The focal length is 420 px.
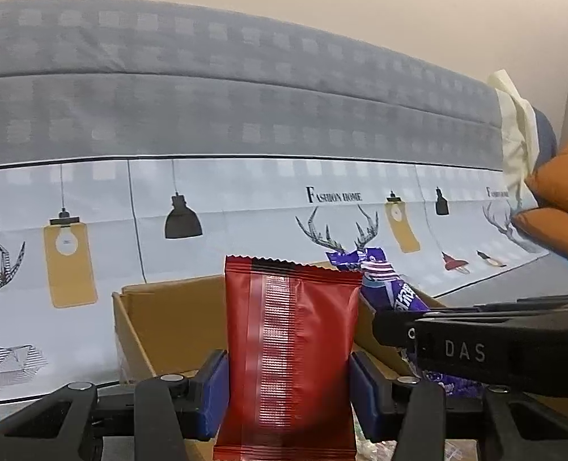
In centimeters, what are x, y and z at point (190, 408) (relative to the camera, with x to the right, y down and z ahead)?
(-2.3, 4.2, 9.3)

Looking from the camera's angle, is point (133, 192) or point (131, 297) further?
point (133, 192)

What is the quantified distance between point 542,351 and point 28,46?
653mm

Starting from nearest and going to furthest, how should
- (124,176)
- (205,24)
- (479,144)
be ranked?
1. (124,176)
2. (205,24)
3. (479,144)

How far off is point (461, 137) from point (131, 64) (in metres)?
0.824

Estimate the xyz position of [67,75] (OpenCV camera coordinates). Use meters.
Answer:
(-0.308, -0.226, 0.519)

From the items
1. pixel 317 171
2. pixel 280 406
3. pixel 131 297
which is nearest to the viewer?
pixel 280 406

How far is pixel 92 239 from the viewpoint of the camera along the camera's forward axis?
52.5 centimetres

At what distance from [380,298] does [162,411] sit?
167 millimetres

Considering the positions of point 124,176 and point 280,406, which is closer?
point 280,406

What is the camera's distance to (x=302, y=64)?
2.420 ft

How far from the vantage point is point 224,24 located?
645mm

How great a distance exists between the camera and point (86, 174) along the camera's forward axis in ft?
1.769

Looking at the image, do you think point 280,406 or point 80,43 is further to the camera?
point 80,43

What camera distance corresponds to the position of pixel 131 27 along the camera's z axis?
561 mm

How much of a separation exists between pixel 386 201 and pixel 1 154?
2.289 feet

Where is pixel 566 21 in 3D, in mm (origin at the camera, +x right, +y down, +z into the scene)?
(1340, -1038, 1508)

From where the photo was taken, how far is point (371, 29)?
37.61 inches

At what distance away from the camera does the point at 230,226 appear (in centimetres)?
64.2

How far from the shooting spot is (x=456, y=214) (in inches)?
38.16

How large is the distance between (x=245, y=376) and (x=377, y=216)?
0.702m

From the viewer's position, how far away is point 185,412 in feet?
0.300

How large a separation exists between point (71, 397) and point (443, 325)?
124 millimetres
